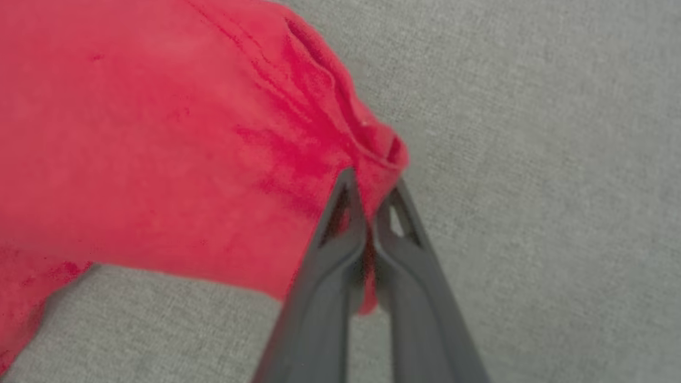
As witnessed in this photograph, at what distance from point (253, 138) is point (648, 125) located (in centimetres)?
19.9

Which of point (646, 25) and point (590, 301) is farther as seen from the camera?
point (646, 25)

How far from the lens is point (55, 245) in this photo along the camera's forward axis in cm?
18.6

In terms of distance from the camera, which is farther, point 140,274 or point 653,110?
point 653,110

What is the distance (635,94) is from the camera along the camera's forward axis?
0.220 meters

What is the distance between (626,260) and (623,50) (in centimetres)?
11.3

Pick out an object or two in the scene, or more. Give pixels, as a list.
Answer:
- garment (385, 152)

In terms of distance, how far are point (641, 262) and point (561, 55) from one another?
0.109 m

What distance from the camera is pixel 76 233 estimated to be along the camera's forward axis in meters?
0.186

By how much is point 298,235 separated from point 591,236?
0.136 metres

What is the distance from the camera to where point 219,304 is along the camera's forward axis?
18.5 centimetres

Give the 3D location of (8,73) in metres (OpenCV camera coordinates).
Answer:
(-0.143, -0.051, 0.190)

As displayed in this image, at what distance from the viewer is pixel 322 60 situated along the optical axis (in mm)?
189

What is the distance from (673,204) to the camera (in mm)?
212

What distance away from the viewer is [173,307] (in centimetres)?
18.3

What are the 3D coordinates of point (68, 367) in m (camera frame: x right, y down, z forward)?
(-0.104, 0.067, 0.178)

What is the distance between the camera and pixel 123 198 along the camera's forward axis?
0.621 ft

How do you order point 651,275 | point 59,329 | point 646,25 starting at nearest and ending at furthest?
point 59,329 → point 651,275 → point 646,25
